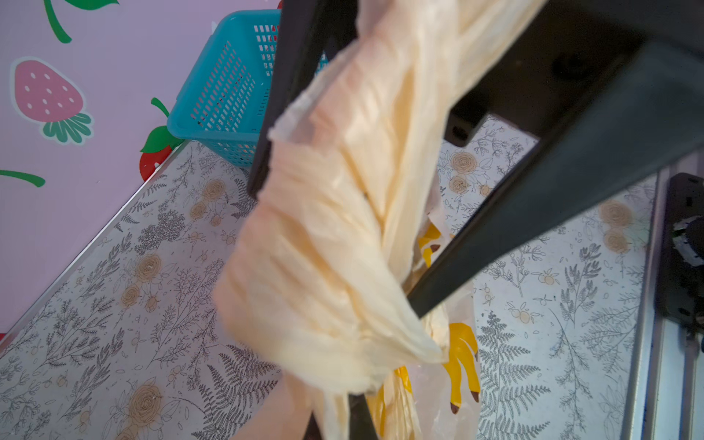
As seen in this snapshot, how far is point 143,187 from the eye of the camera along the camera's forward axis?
0.449 meters

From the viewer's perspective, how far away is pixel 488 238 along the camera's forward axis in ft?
0.199

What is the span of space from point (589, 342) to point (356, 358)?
36.1cm

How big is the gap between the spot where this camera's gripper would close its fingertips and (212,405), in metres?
0.294

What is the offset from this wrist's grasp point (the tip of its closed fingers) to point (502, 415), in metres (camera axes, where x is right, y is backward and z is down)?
(0.177, -0.174, 0.137)

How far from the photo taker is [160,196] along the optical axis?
0.426m

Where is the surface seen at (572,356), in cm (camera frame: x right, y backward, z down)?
(26.5, -28.0, 13.3)

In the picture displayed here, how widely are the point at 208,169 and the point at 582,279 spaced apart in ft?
1.897

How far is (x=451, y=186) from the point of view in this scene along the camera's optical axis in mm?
375

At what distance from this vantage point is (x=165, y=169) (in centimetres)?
44.9

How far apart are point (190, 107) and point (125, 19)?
153 millimetres

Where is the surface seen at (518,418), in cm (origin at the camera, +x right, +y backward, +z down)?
(19.2, -26.5, 18.9)

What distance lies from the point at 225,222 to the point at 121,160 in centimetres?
21.9

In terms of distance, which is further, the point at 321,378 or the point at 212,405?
the point at 212,405

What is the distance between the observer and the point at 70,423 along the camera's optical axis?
30.6 centimetres

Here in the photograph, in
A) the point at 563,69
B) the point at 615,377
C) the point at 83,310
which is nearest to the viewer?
the point at 563,69

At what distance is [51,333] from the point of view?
354 millimetres

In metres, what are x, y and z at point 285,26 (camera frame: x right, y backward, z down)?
(-0.017, -0.075, -0.059)

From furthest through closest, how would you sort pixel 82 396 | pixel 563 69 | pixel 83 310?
1. pixel 83 310
2. pixel 82 396
3. pixel 563 69

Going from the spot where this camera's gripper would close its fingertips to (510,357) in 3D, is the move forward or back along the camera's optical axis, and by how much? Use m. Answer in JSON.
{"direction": "forward", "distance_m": 0.192}

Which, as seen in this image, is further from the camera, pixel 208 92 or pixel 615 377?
pixel 208 92

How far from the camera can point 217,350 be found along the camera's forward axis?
0.321 metres

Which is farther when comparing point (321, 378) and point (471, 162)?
point (471, 162)

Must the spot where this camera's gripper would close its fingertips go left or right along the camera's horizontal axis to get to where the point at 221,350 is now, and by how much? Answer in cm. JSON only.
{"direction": "left", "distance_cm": 15.5}

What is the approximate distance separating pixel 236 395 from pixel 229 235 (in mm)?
205

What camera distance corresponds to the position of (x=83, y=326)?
0.353 metres

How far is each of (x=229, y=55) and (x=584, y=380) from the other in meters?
0.658
